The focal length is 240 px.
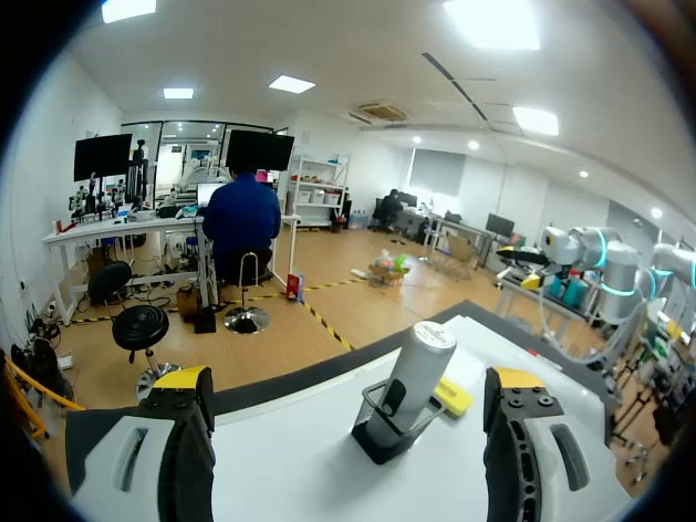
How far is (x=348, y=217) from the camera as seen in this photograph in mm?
5302

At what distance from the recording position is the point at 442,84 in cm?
208.8

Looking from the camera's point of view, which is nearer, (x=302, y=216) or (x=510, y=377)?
(x=510, y=377)

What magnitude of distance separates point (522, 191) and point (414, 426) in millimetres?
5131

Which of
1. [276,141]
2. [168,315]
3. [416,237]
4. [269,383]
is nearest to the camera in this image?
[269,383]

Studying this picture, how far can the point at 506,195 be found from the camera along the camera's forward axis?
3944 mm

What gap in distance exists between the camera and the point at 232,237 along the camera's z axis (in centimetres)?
125.0

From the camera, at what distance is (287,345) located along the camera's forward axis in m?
1.502

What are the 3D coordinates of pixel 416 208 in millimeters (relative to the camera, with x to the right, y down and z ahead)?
(1652, -1282, 5409)

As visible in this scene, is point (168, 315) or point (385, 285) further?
point (385, 285)

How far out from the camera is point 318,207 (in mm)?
4834

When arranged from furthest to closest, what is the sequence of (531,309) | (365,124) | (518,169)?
1. (365,124)
2. (518,169)
3. (531,309)

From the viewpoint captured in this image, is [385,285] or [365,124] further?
[365,124]

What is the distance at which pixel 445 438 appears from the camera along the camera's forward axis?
0.259 meters

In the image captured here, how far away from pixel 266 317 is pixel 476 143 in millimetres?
4510

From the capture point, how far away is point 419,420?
0.212m

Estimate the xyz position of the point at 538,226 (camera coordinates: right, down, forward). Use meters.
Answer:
(3.732, -0.737, 3.455)

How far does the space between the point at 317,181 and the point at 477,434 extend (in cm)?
482.4

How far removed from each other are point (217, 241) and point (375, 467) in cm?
138.4

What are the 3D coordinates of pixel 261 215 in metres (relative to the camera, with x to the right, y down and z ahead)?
(-0.506, -0.272, 1.295)

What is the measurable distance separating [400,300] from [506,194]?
11.861 feet

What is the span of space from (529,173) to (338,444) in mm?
5290

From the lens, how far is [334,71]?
230.1 centimetres
